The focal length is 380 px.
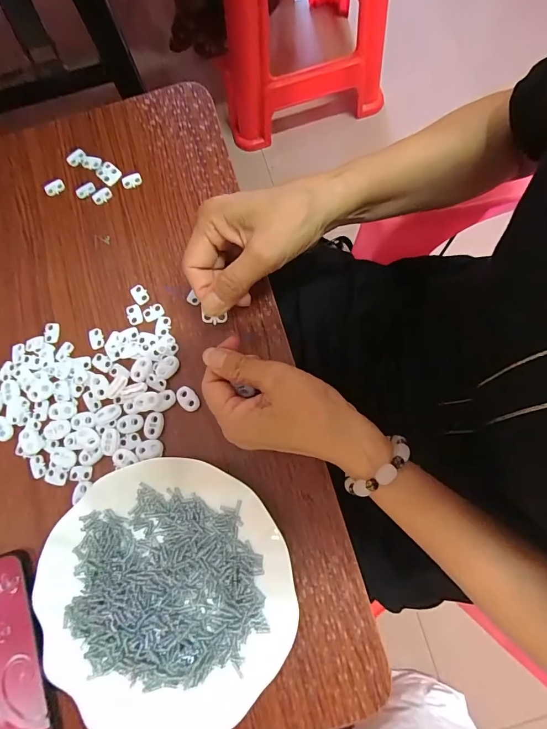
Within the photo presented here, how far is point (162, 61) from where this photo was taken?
1.016 meters

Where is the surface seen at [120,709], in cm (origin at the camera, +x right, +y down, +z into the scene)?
(-10.8, 24.3, 26.7)

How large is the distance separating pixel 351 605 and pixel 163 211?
38.3cm

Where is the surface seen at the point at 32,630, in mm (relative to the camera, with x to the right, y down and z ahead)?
(-184, 204, 291)

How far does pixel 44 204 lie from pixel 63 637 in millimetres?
380

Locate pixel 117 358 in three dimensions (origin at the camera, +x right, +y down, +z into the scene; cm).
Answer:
(-13.9, -0.6, 33.9)

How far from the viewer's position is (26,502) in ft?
1.057

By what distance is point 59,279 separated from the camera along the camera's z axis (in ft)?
1.174

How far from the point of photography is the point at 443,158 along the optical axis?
30.3cm

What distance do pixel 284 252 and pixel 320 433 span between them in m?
0.122

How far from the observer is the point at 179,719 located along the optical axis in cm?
26.2

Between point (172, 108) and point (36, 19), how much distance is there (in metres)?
0.188

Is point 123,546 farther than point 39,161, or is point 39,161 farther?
point 39,161

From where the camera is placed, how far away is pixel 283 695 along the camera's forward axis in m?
0.283

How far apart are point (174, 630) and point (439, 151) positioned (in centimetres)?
42.0

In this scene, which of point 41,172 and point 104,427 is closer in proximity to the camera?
point 104,427

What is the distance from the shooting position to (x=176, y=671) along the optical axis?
0.896 ft

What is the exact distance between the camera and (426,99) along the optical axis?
1287 millimetres

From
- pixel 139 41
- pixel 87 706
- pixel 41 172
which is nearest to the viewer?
pixel 87 706

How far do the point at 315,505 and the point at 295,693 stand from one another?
134 millimetres

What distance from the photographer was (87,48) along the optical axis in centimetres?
43.3

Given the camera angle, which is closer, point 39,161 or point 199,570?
point 199,570

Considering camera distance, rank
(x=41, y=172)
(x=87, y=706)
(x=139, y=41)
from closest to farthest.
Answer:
(x=87, y=706) → (x=41, y=172) → (x=139, y=41)
